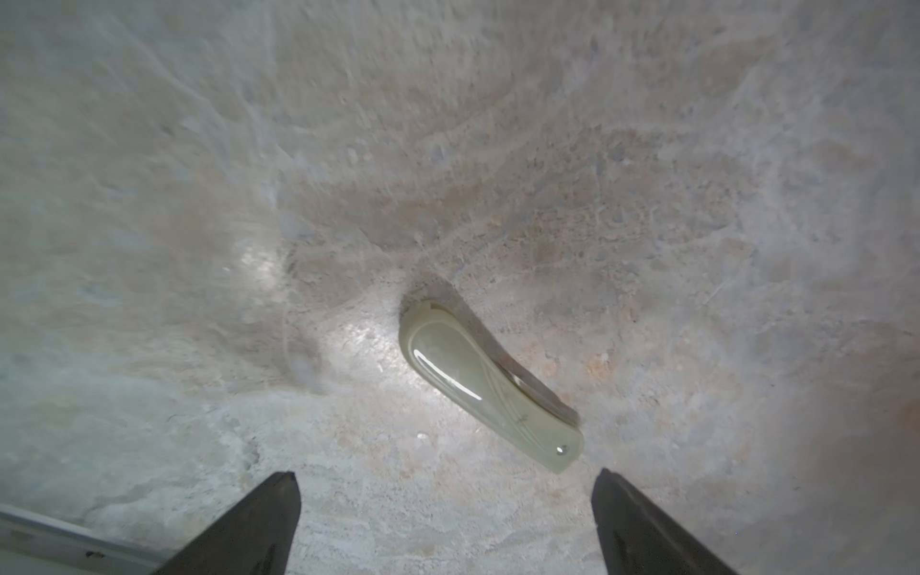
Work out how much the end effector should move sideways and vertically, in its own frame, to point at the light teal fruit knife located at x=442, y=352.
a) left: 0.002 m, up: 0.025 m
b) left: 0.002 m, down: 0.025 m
a)
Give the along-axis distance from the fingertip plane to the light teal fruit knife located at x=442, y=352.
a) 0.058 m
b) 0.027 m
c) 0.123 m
b)
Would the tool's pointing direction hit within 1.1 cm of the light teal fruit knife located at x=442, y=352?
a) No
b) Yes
a)
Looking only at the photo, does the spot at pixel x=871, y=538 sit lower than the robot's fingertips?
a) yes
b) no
a)
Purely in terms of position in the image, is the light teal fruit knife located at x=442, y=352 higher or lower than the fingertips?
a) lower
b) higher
b)
